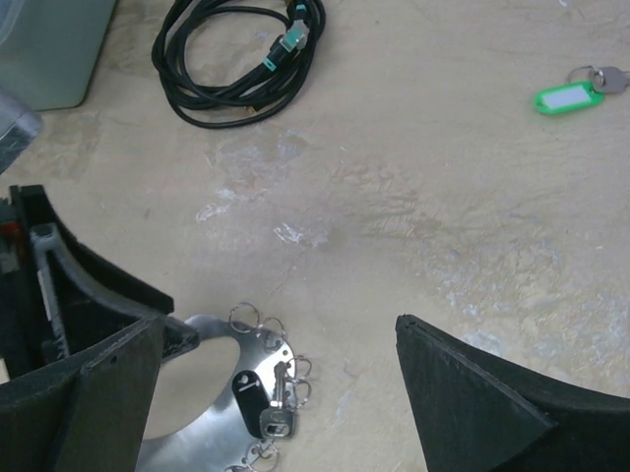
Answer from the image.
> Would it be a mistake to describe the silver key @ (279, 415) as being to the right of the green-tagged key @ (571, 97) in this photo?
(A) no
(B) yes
B
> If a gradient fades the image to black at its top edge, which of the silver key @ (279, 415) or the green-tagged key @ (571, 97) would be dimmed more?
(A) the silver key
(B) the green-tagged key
B
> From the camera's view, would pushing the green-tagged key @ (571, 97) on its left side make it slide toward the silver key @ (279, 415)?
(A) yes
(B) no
B
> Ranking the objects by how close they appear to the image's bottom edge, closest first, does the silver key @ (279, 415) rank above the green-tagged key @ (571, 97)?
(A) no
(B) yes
B
